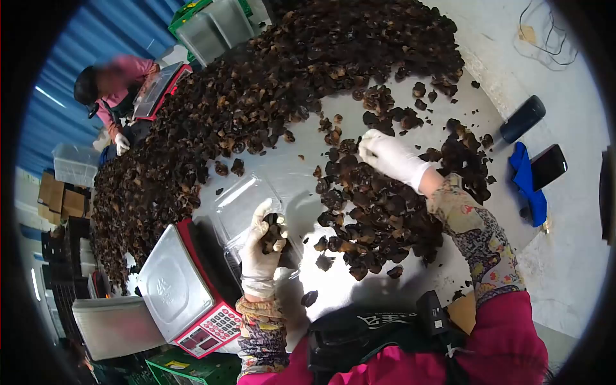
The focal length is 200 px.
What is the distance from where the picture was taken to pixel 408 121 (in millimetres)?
406

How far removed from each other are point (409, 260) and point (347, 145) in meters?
0.287

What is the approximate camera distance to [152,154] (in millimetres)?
496

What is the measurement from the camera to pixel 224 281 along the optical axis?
451 mm

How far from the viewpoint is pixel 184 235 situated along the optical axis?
390mm

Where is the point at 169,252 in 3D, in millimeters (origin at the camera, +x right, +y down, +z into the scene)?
(-343, 137, 361)

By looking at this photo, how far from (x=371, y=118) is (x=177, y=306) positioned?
661mm

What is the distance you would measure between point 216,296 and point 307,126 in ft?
1.493

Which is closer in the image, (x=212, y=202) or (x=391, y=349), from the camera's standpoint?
(x=391, y=349)

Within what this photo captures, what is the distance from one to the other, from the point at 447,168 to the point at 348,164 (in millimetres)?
236

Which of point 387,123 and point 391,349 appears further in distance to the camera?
point 387,123

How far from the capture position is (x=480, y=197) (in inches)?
13.16

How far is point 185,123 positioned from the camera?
1.675 ft

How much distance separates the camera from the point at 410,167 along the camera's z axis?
0.922 feet

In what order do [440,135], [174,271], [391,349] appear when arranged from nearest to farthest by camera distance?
[391,349] → [174,271] → [440,135]

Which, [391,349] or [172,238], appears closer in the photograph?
[391,349]

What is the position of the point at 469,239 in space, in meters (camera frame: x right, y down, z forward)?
(0.236, 0.067, 0.223)

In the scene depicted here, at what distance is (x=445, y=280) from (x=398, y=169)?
27.7 centimetres

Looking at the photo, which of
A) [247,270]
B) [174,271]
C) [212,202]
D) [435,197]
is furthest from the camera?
[212,202]

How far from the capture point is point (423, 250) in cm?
34.2

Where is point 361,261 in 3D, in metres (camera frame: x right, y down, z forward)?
(0.095, 0.131, 0.368)

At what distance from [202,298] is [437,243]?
0.504 m

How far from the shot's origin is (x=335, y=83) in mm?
459
